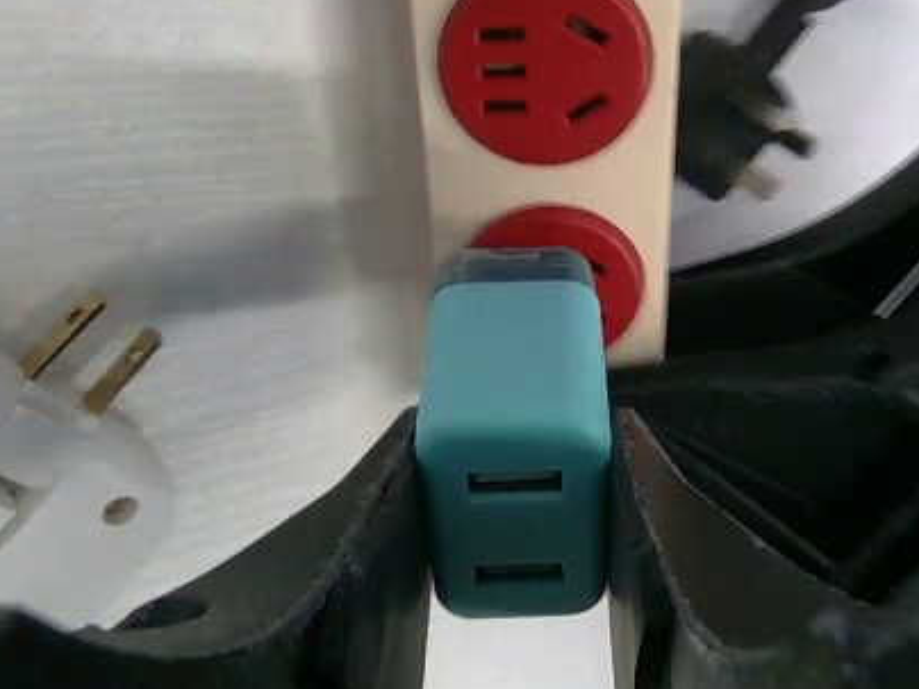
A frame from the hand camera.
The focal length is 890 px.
Question: If this photo were printed on clear film and viewed from the back, would the black plug at (731,103) be on the left or right of the teal USB plug at (512,421)?
[a] right [b] left
Answer: [b]

Question: Suppose this photo were printed on window glass so it reads correctly from indoors. Seen from indoors, is the black plug at (731,103) to the right or left of the teal USB plug at (512,421)?
[a] left [b] right
Answer: [b]

Question: Reading the image from its top edge downward, does the teal USB plug at (512,421) come before the black plug at (731,103)?
[a] yes [b] no
Answer: [b]

